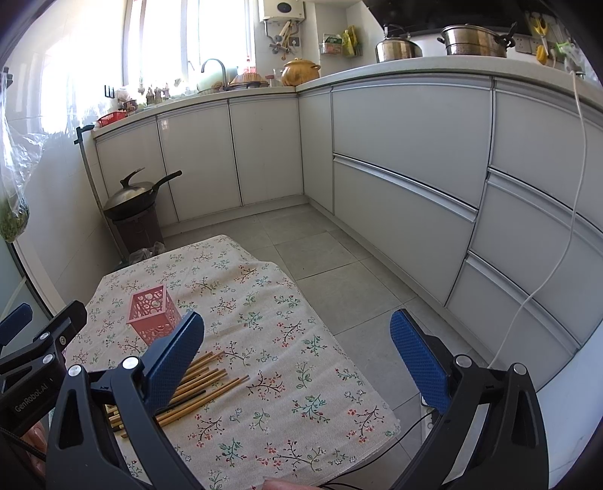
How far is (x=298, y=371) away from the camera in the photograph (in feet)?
1.05

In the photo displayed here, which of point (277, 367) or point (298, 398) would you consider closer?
point (298, 398)

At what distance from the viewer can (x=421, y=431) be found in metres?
0.37

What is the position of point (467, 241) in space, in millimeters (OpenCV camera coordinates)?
(434, -19, 480)

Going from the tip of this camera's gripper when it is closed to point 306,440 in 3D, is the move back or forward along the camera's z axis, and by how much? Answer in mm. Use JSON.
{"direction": "forward", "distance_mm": 95}

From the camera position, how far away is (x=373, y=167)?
0.77 metres

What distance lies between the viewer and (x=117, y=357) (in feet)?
1.04

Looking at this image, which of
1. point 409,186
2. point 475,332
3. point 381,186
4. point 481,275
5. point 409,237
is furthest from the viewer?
point 381,186

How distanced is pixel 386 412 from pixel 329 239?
0.94m

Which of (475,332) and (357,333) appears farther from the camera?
(357,333)

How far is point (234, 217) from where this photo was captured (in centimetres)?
140.3

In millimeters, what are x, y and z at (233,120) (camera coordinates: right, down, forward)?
(-351, -702, 1089)

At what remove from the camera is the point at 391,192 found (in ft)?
2.38

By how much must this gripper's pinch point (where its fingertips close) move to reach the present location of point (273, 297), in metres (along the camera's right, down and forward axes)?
(-0.050, 0.061, 0.333)

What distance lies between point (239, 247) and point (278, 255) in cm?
41.9

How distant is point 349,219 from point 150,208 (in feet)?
3.15

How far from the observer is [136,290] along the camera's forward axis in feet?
1.58

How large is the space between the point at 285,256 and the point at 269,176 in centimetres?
56.5

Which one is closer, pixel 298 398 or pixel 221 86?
pixel 298 398

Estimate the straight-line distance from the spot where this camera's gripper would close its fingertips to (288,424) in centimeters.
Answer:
23.0

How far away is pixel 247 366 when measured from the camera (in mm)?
330

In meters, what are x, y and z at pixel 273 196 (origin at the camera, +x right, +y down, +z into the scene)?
(-0.154, -0.331, 1.422)

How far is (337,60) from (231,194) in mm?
1247

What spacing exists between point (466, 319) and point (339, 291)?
0.47m

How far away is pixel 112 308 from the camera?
42.5 cm

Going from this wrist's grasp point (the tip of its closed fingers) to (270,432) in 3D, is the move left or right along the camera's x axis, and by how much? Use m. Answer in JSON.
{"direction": "left", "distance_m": 0.037}

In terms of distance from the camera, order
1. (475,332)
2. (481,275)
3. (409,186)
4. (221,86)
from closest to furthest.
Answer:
(481,275)
(475,332)
(409,186)
(221,86)
